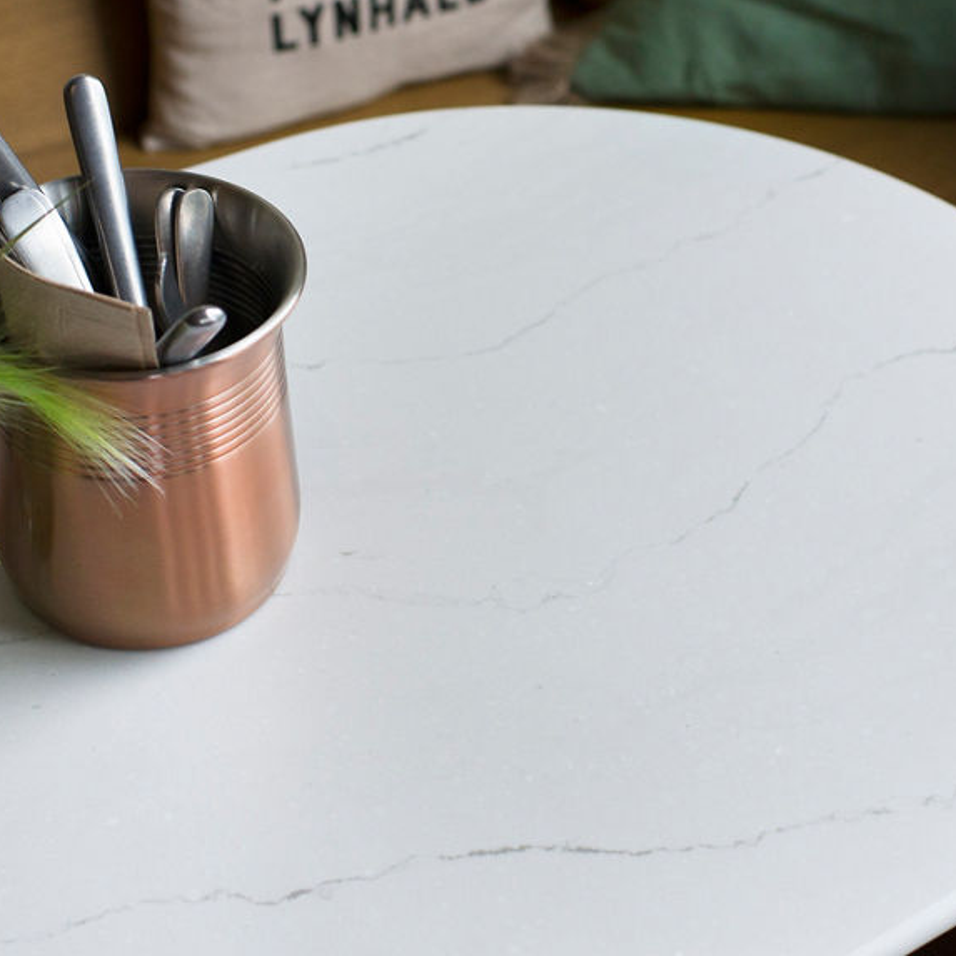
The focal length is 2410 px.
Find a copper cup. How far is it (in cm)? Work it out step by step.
Pixel: (194, 459)
Opposite edges: (100, 643), (259, 197)
Size in pixels = √((259 − 100)² + (643 − 197)²) = 473 px
Actual size ≈ 16.6 cm
Depth = focal length × actual size / size in pixels = 2410 × 16.6 / 473 = 84.6 cm
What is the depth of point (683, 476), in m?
0.978
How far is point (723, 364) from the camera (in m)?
1.045
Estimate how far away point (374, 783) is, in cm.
84.2
